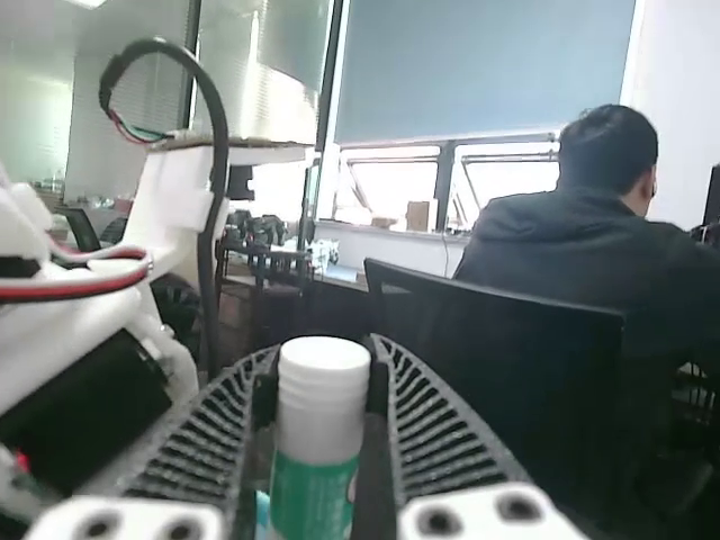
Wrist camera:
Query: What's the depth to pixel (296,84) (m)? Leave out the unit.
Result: 3.491
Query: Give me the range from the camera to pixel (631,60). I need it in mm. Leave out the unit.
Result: 2239
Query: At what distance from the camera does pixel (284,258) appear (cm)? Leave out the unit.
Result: 235.7
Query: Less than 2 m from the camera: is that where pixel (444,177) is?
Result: no
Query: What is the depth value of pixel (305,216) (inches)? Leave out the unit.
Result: 107.0
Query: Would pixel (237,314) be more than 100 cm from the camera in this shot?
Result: yes
